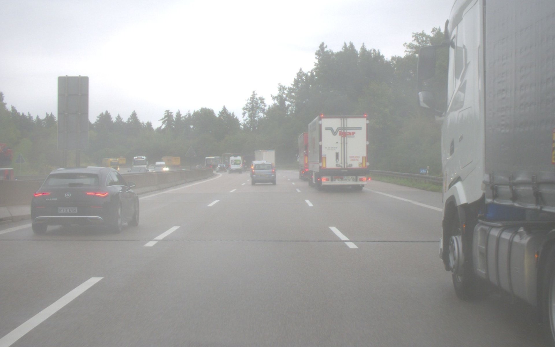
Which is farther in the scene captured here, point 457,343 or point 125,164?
point 125,164

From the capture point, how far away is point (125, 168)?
1868cm

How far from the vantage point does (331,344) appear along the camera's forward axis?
830 cm

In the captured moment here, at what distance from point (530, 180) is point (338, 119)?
42948 millimetres

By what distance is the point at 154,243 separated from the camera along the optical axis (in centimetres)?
1789

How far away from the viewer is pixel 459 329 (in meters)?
9.18

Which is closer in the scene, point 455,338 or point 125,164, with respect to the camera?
point 455,338

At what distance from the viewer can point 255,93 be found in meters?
50.2

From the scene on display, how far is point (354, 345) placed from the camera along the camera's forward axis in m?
8.24

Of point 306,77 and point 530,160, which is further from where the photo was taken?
point 306,77

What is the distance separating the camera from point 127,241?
1888 cm

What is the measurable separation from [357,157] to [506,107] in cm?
4187

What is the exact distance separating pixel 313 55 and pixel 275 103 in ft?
10.1

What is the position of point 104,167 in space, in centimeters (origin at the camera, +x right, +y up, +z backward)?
(-323, 4, -1867)

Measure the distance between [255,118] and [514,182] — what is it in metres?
42.2

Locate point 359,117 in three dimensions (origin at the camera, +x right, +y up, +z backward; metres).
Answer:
(4.24, 2.66, -50.20)

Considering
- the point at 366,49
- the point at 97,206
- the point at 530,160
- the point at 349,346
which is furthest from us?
the point at 366,49

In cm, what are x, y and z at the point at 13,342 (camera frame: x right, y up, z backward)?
(-219, -143, -830)

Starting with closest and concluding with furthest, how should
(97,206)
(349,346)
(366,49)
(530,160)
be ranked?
(530,160)
(349,346)
(97,206)
(366,49)

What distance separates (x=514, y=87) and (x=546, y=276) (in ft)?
7.52

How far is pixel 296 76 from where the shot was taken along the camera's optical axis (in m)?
50.1

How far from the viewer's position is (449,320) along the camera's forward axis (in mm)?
9549

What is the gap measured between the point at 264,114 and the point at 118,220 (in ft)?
104
